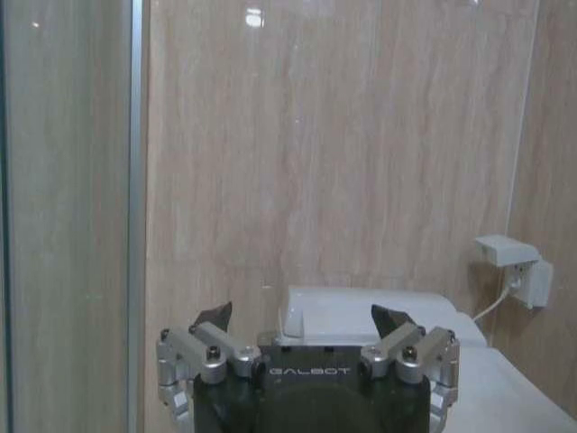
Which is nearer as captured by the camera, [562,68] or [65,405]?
[65,405]

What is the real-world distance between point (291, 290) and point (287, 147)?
0.935 ft

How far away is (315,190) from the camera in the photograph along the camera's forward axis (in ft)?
2.599

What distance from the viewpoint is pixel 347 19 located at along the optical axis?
783 millimetres

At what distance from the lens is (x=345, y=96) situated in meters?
0.788

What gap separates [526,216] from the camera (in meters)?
0.815

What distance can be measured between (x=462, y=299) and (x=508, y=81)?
503 mm

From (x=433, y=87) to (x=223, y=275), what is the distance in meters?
0.707

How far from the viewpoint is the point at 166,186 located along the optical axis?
2.479ft

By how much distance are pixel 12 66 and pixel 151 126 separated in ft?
0.976

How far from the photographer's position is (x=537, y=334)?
30.27 inches

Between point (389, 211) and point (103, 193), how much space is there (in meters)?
0.732

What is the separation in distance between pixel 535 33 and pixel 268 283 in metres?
0.927

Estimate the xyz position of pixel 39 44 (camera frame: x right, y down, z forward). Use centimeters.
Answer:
(-57.6, -30.6, 65.7)

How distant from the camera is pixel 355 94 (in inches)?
31.14

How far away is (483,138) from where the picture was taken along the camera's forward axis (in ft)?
2.759

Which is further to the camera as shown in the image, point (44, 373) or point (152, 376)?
point (152, 376)

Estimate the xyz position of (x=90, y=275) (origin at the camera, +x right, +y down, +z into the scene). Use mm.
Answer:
(-469, 92, 672)

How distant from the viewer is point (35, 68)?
660mm

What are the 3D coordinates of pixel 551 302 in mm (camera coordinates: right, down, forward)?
(666, 153, 737)

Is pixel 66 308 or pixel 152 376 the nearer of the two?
pixel 66 308
